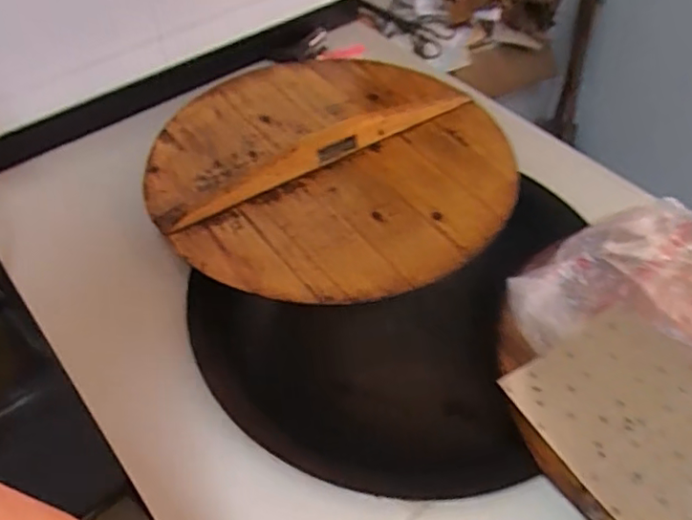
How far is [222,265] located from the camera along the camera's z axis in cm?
76.2

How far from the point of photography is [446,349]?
87.7cm

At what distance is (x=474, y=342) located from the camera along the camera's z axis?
34.74 inches

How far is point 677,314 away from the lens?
69.8 centimetres

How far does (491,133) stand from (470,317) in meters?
0.295

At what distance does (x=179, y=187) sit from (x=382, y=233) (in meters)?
0.297

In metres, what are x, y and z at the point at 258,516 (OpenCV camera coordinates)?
(-0.088, 0.260, 0.595)

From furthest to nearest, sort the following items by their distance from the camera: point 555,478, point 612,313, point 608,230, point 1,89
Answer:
point 1,89
point 608,230
point 612,313
point 555,478

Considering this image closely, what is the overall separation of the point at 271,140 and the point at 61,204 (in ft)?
1.053

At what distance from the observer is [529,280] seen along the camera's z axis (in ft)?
2.348

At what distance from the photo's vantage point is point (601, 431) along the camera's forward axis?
595mm

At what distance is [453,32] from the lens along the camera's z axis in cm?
142.7

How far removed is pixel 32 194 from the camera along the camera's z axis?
0.869m

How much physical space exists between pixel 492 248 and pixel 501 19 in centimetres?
82.4

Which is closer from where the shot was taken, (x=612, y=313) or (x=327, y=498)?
(x=327, y=498)

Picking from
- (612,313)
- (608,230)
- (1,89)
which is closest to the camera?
(612,313)

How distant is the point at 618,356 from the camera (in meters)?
0.640

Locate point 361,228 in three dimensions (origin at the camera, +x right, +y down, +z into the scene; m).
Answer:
(0.021, -0.042, 0.796)

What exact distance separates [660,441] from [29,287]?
2.574 feet

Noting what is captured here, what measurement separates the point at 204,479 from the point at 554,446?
36.4 centimetres

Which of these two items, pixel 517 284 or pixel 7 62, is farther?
pixel 7 62

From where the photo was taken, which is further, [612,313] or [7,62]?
[7,62]

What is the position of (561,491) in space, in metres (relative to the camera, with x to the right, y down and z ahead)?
(0.215, 0.231, 0.587)
